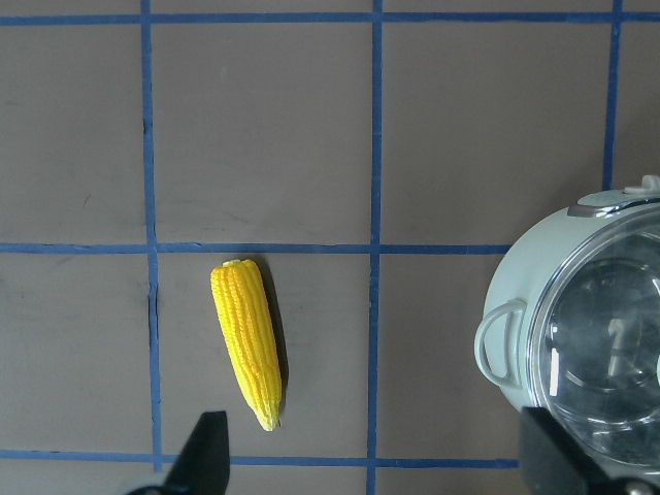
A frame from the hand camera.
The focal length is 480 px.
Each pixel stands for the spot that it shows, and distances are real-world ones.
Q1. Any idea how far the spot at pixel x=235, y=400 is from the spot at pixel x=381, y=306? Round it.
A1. 19 cm.

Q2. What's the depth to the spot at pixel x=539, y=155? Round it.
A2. 50 cm.

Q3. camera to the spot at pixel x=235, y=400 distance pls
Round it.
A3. 53 cm.

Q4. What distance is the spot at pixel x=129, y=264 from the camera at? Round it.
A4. 52 cm.

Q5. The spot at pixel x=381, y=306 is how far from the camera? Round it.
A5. 51 cm.

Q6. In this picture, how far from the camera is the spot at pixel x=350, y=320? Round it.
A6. 52 cm.

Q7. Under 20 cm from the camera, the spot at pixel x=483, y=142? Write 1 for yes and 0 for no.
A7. 0

